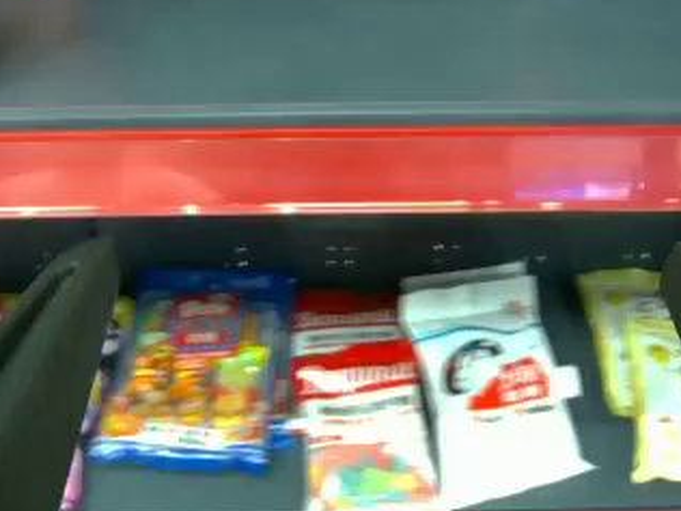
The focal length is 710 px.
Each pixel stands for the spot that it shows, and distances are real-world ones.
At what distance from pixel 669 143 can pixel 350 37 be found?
6.69 inches

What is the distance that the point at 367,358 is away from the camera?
678 mm

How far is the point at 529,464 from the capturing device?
630 millimetres

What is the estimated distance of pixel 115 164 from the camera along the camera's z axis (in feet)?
1.073

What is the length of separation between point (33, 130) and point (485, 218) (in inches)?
20.19

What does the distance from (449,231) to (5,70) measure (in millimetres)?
493

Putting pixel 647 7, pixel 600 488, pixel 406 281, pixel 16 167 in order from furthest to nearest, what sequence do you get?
pixel 406 281 → pixel 600 488 → pixel 647 7 → pixel 16 167

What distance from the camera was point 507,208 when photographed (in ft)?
1.100

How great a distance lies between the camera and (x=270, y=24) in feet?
1.307

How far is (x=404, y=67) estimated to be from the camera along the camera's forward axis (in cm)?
36.1

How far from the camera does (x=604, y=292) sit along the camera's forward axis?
0.779 meters

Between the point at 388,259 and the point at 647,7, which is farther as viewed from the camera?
the point at 388,259

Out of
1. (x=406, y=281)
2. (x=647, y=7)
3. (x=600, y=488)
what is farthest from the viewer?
(x=406, y=281)

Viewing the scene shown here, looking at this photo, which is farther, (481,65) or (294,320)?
(294,320)

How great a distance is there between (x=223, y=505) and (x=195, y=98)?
402mm

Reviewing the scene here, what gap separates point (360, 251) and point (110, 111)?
464mm

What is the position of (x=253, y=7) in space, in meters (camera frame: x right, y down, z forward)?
(-0.050, -0.142, 0.416)

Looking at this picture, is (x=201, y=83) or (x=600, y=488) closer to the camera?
(x=201, y=83)

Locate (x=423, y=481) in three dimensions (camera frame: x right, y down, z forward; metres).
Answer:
(0.074, 0.201, 0.619)

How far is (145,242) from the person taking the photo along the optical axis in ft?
2.490

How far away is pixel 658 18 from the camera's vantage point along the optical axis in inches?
15.81

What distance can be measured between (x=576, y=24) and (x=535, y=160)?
0.116m

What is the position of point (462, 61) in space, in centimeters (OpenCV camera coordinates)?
(6.2, -9.8, 36.6)
